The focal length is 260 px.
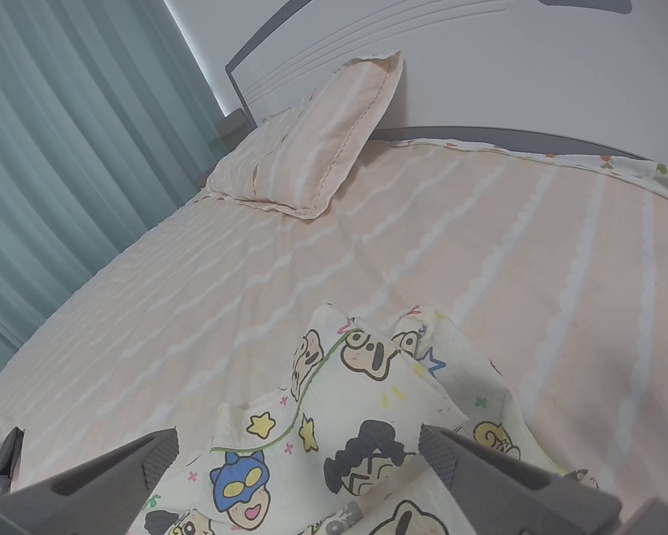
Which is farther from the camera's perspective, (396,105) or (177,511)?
(396,105)

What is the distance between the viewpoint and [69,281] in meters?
0.915

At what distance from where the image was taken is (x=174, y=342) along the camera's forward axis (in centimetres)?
27.9

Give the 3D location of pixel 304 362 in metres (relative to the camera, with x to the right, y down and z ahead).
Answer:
(-0.019, 0.065, 0.167)

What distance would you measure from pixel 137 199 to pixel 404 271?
56.55 inches

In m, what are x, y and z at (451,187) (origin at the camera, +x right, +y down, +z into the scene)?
(0.175, -0.119, 0.370)

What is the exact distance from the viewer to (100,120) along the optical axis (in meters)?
0.872

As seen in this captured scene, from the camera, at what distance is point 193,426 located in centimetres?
17.5

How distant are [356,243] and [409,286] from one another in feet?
0.334

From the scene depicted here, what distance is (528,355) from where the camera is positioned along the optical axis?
160 millimetres

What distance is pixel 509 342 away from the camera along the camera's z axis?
17.4cm

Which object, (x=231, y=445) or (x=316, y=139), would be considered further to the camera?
(x=316, y=139)

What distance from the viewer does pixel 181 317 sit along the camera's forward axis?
31.7 cm

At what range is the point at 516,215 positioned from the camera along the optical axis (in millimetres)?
285

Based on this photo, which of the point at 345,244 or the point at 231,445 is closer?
the point at 231,445

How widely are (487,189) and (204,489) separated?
0.459 m

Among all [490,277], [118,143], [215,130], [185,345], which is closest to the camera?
[490,277]

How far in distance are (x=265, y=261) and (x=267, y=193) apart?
0.213 meters

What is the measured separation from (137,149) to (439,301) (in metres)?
1.525

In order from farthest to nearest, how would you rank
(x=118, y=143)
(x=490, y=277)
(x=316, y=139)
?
1. (x=118, y=143)
2. (x=316, y=139)
3. (x=490, y=277)

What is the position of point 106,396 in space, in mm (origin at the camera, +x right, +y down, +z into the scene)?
(-301, 165, 232)

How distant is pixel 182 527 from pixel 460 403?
197 millimetres

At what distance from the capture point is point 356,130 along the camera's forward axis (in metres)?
0.493
